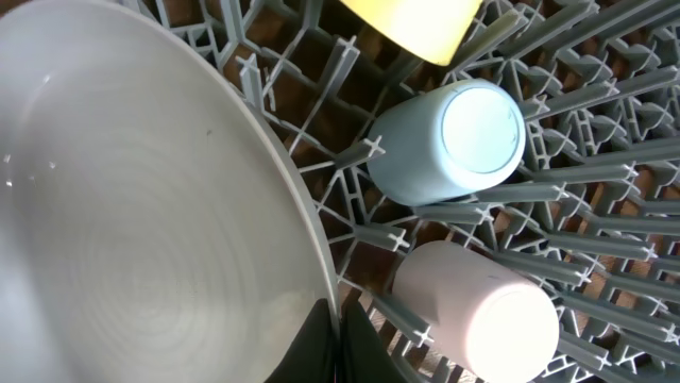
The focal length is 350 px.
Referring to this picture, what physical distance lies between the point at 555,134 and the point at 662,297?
0.151 m

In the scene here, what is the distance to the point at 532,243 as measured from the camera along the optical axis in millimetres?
287

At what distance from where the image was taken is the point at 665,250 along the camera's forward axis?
314 mm

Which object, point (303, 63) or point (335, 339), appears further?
point (303, 63)

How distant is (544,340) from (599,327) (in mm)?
163

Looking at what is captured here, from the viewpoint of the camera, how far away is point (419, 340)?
0.612ft

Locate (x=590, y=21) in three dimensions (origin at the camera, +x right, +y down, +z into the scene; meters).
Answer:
(0.206, -0.137, 0.278)

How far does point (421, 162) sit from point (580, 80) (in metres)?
0.232

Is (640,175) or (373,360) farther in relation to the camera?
(640,175)

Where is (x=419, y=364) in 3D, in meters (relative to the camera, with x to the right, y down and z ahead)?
(0.068, 0.143, 0.283)

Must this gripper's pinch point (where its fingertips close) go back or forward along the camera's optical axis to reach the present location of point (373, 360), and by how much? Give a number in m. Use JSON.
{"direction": "back", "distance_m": 0.033}

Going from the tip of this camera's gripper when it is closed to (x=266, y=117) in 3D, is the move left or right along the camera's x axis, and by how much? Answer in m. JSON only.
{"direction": "left", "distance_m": 0.051}

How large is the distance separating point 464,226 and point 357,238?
9.1 centimetres

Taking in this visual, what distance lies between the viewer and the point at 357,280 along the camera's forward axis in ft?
0.878

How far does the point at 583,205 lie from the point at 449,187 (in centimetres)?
18.6

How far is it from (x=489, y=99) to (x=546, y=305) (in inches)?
4.45

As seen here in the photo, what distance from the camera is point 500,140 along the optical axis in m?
0.177

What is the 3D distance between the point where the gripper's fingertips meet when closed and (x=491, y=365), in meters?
0.127

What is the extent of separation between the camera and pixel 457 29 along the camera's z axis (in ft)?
0.629

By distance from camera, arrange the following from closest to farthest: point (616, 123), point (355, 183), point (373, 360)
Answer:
point (373, 360) < point (355, 183) < point (616, 123)

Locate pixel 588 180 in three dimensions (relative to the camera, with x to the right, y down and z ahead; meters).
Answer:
(0.177, -0.007, 0.241)

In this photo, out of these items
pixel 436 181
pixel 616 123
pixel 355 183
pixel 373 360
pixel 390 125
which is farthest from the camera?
pixel 616 123

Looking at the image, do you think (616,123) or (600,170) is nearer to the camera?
(600,170)

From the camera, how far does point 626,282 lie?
289 mm

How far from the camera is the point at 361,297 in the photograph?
27.2cm

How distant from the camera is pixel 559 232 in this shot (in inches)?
11.15

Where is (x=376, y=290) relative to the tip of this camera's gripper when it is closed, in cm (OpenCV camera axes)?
(3.1, 4.3, 17.4)
